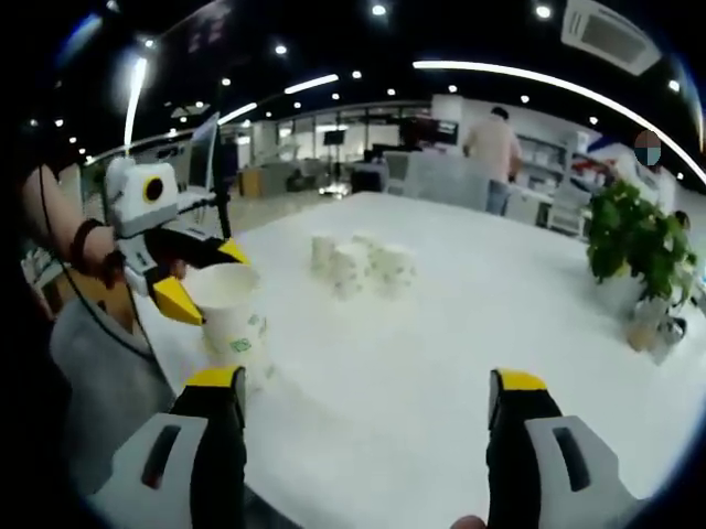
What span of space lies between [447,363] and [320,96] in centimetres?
630.2

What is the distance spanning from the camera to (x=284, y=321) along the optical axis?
335 mm

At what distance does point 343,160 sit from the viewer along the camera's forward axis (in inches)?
204.51

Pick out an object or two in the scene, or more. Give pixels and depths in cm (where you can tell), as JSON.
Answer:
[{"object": "person", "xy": [492, 149], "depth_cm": 181.1}, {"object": "plant", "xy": [634, 236]}]

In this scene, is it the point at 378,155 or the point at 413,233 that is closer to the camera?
the point at 413,233

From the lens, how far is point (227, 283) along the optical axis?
173 mm

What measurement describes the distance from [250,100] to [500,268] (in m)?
6.138

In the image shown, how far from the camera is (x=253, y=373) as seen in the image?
0.196 m

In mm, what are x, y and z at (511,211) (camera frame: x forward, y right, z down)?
(2308, 1723, -669)

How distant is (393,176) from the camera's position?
2.236m

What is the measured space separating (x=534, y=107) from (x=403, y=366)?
18.106 feet

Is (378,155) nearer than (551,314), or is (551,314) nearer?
(551,314)

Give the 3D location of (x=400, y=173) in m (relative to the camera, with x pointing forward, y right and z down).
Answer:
(2.135, 0.353, -0.920)

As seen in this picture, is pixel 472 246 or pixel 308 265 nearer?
pixel 308 265

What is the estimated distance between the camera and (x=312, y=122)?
16.111ft

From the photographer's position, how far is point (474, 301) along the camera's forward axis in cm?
38.7

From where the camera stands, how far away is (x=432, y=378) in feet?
0.817

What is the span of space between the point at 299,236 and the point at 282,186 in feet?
16.040
